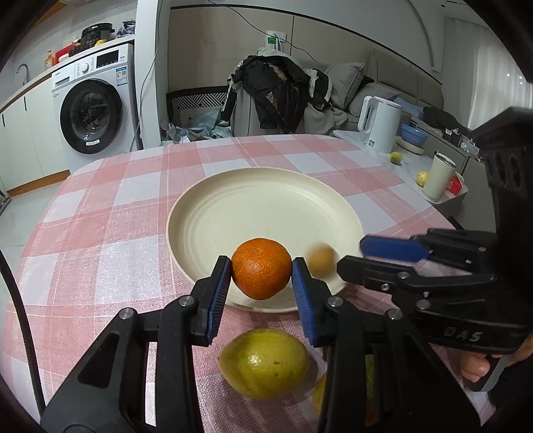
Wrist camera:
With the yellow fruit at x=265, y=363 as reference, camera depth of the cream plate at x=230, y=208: farther.
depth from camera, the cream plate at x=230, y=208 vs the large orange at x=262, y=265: farther
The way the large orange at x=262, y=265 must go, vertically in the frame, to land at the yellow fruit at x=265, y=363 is down.
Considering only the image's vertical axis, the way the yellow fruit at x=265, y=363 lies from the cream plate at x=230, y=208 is down.
